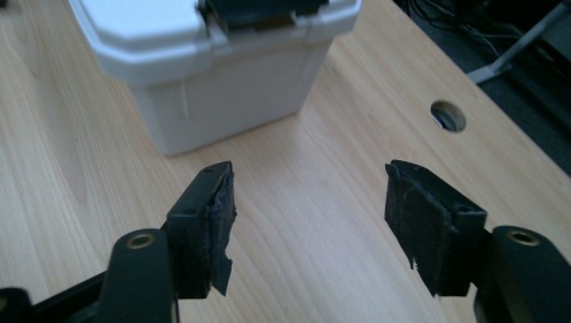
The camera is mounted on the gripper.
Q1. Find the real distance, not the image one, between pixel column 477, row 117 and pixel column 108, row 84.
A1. 43 cm

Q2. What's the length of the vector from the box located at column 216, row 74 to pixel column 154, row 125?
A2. 6 cm

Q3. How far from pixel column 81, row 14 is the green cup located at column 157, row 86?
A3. green cup not visible

